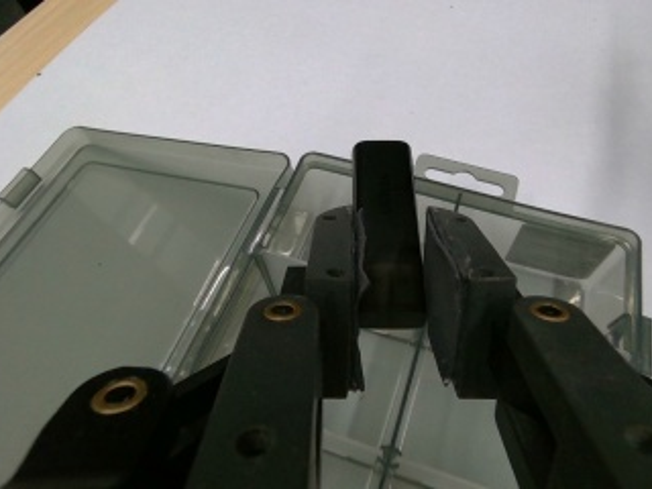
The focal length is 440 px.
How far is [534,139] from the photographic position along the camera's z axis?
0.228m

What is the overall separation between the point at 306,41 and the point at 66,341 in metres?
0.217

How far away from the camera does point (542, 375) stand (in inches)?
2.34

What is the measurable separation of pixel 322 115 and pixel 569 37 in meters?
0.169

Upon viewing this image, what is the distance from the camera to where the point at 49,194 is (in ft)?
0.742

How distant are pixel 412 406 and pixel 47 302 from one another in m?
0.159

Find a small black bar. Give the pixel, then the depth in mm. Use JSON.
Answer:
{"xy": [384, 168], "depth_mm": 111}

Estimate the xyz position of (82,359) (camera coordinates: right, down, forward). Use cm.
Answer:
(-9.7, 4.6, 18.4)

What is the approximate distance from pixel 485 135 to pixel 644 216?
0.087 m

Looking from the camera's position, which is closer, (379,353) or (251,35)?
(379,353)

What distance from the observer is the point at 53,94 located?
27.4 cm

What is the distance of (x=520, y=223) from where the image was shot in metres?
0.163

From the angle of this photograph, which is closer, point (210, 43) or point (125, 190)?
point (125, 190)

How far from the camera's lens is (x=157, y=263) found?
0.668 feet

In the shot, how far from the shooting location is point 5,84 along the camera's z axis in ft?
1.003

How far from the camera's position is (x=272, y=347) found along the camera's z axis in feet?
0.213

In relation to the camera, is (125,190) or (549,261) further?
(125,190)

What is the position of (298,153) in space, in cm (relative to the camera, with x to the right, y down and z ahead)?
(-1.4, -4.8, 23.6)
